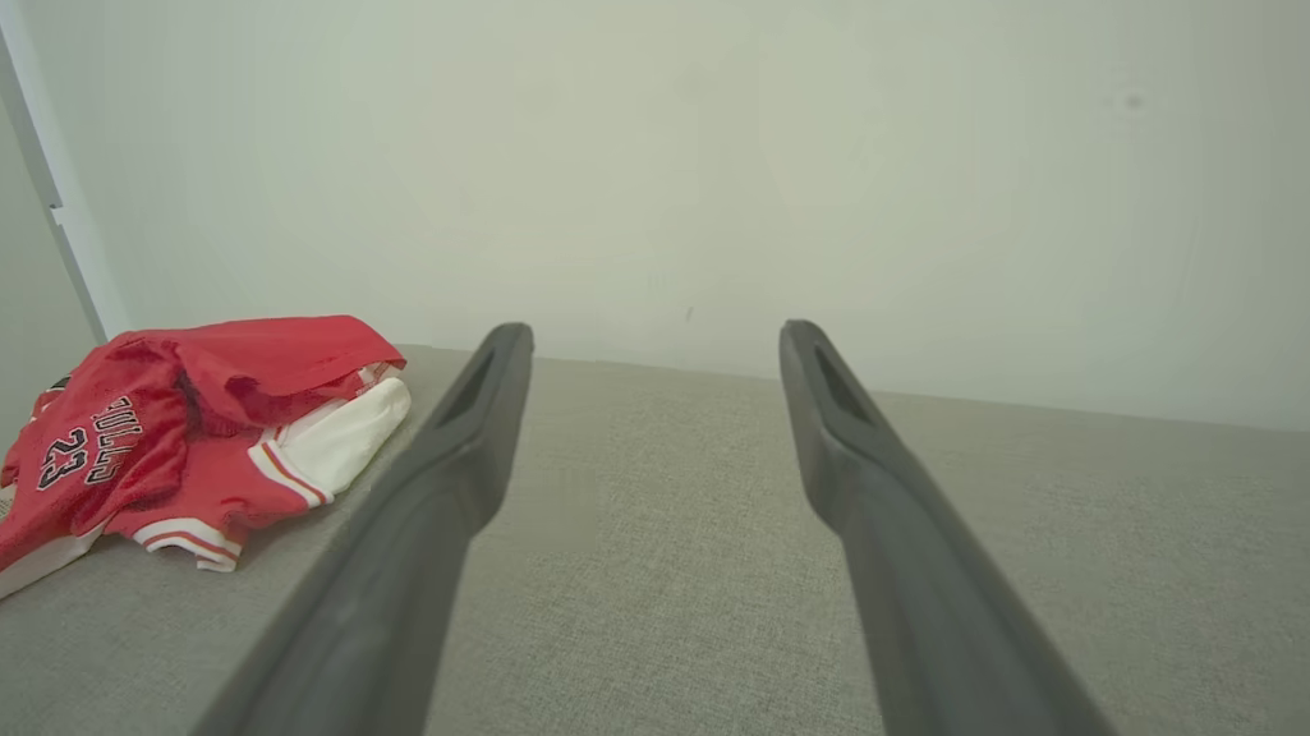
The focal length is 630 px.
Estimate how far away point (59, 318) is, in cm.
91.8
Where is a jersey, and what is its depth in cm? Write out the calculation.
Pixel: (179, 418)
Edges: (0, 479), (406, 416)
Size in pixels = sqrt((406 - 0)^2 + (479 - 416)^2) = 411 px
Real size: about 26.5 cm
Depth = focal length * real size / size in pixels = 630 * 26.5 / 411 = 40.6 cm
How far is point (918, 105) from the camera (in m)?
0.503
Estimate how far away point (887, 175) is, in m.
0.526
